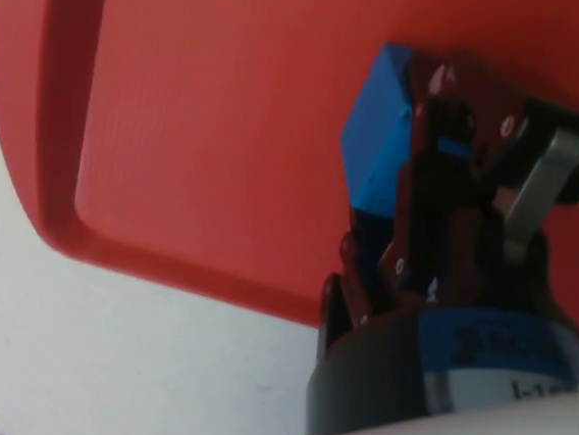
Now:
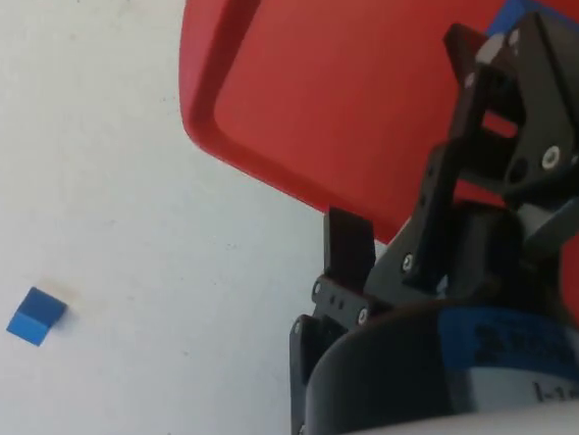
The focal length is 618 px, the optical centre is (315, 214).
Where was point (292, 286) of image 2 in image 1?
[226, 373]
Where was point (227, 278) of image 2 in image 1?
[153, 376]
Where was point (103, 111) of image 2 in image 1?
out of view
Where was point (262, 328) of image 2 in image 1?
[207, 419]
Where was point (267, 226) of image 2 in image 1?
[179, 316]
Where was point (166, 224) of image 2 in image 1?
[66, 331]
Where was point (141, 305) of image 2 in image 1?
[68, 416]
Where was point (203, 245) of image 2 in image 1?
[114, 347]
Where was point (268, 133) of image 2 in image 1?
[147, 220]
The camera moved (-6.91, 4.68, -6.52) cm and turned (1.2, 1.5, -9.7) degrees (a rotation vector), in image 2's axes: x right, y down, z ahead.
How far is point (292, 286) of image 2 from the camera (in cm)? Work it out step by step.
In image 1: (226, 373)
Lens distortion: small
With the camera's turn undone = (226, 373) rotated by (-1.2, -1.5, 9.7) degrees = (182, 369)
Disparity in x = 182 - 292 = -110 px
Pixels from centre = 182 - 315 = -133 px
Depth = (focal length × move right - pixels from centre × move ahead) / disparity = (618 × (-6.91) - (-133) × (-6.52)) / (-110) = (-4270.38 - 867.16) / (-110) = -5137.54 / (-110) = 46.7 cm
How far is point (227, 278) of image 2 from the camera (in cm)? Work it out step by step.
In image 1: (153, 376)
Lens distortion: small
With the camera's turn undone = (153, 376) rotated by (-1.2, -1.5, 9.7) degrees = (108, 360)
Disparity in x = 108 - 227 = -119 px
Pixels from centre = 108 - 315 = -207 px
Depth = (focal length × move right - pixels from centre × move ahead) / disparity = (618 × (-6.91) - (-207) × (-6.52)) / (-119) = (-4270.38 - 1349.64) / (-119) = -5620.02 / (-119) = 47.2 cm
